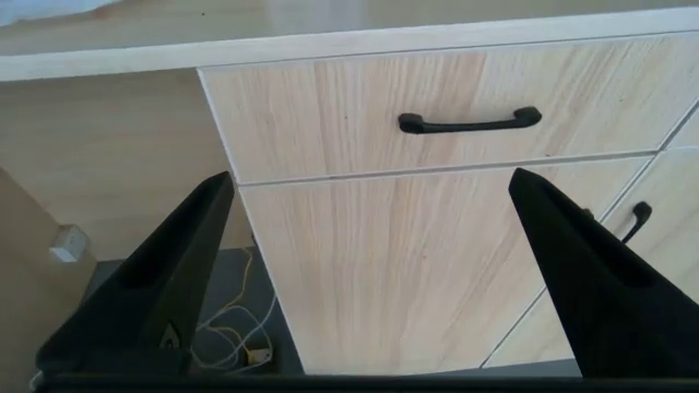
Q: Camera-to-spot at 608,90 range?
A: It's 35.5 cm away.
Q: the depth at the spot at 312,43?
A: I'd estimate 27.7 cm.
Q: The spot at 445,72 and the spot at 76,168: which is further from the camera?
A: My answer is the spot at 76,168.
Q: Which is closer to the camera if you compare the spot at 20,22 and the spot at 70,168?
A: The spot at 20,22, I think.
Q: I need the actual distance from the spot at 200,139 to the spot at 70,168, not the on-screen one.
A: Somewhere around 35.7 cm.
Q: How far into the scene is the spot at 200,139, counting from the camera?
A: The depth is 89.4 cm.
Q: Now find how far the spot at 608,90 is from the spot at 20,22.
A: Looks like 51.9 cm.
